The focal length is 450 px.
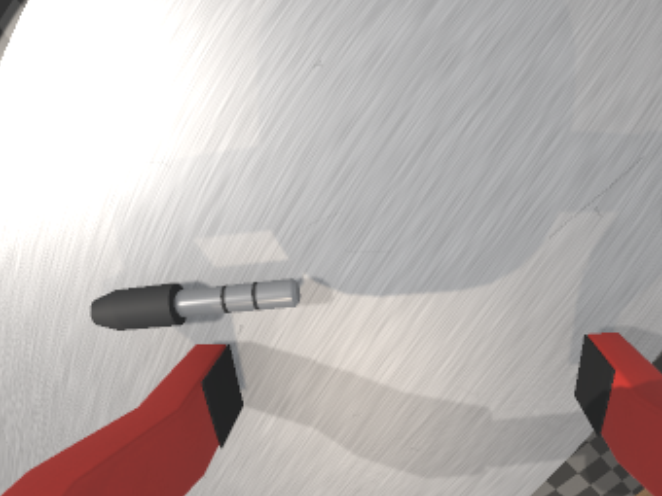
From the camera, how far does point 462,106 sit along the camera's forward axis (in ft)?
0.301

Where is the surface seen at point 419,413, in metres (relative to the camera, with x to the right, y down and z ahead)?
(0.023, 0.044, 0.112)

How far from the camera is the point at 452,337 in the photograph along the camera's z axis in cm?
10.5

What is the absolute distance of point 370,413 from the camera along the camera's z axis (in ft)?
0.370

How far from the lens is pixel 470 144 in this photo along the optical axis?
9.4 centimetres

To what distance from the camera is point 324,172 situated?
9.8cm

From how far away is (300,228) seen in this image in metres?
0.102

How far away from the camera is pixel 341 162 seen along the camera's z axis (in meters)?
0.098

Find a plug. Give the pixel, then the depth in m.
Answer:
(182, 304), 0.101 m

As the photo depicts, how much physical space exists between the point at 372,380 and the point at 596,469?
83 mm

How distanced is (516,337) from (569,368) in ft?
0.063

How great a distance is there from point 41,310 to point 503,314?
12.9 cm

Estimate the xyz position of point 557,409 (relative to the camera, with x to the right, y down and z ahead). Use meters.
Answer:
(0.062, 0.045, 0.108)

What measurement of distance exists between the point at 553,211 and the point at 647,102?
37mm

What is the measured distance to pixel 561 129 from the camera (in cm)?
9.0
